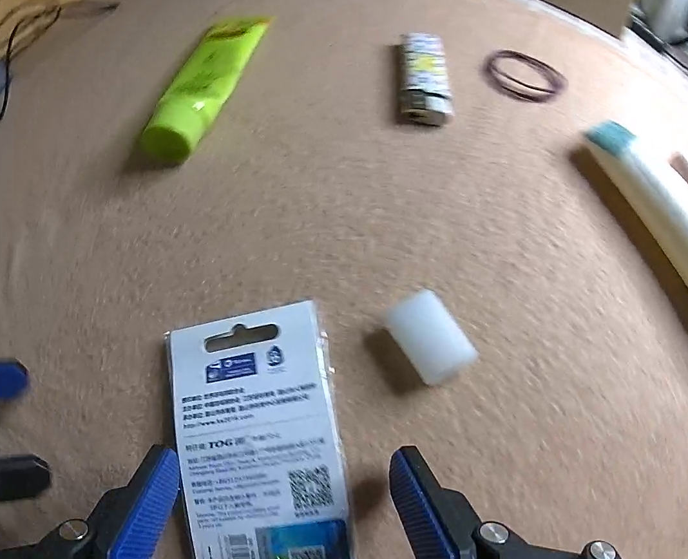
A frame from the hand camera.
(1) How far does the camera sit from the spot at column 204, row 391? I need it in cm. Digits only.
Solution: 13.0
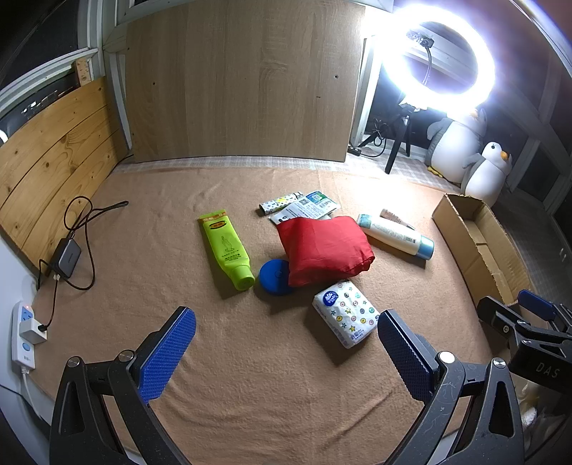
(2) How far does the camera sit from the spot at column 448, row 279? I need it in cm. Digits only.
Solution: 30.5
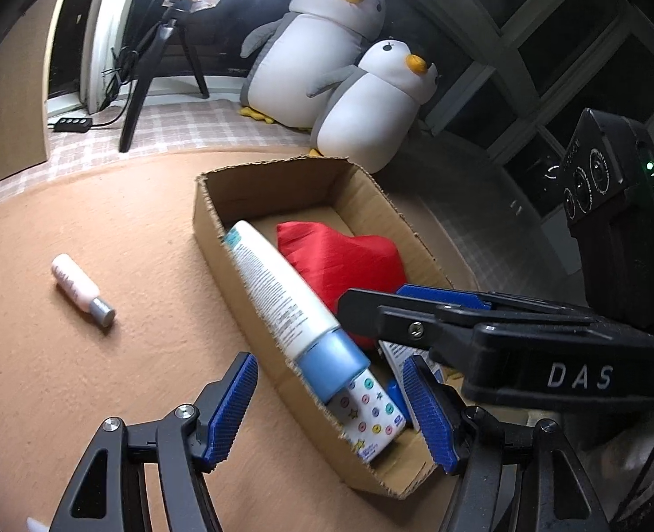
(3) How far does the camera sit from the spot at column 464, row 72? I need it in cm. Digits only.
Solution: 61.4
